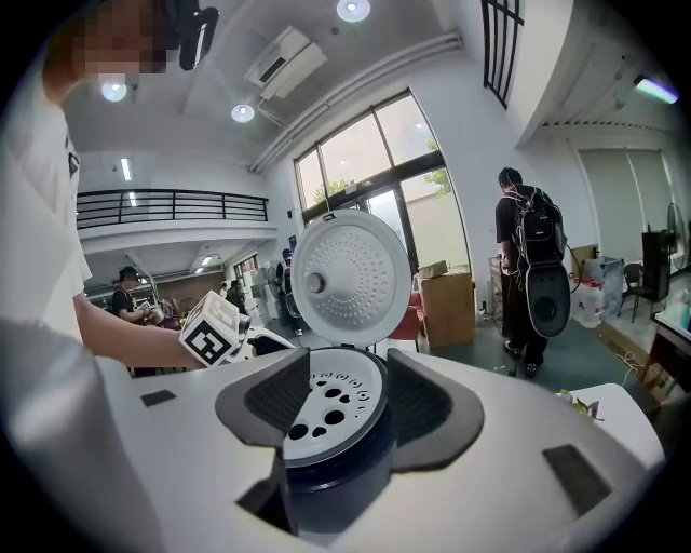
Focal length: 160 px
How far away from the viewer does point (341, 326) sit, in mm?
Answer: Approximately 325mm.
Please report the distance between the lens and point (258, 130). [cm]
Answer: Roughly 376.5cm.
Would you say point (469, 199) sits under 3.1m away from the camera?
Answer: yes
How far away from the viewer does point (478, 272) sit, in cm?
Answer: The depth is 208.9cm.
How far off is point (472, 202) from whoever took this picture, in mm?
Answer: Close to 2006mm.
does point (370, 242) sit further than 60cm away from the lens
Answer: no
